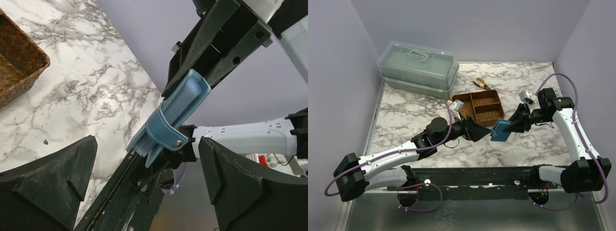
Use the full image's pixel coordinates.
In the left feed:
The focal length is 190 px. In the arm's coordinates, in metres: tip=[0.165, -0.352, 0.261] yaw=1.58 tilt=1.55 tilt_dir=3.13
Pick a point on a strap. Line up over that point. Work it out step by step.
Strap: pixel (166, 132)
Going straight down, the gripper lands at: (26, 198)
Gap right in the picture ≈ 0.020 m
Gap up in the picture ≈ 0.018 m
Picture right, in the arm's axes = (cos(yaw), sin(yaw)) = (cos(1.58), sin(1.58)) = (-0.009, 1.000)
Picture up, in the arm's axes = (-sin(yaw), cos(yaw)) = (-1.000, -0.009)
Move = gap right × picture right + gap up × picture up = 0.020 × (-0.009, 1.000) + 0.018 × (-1.000, -0.009) = (-0.018, 0.020) m
Target = tip + move = (0.165, -0.352) + (-0.018, 0.020) = (0.147, -0.332) m
Distance to move = √((-0.018)² + 0.020²) = 0.027 m
Already lined up (within 0.02 m)? 0.027 ≥ 0.02, so no
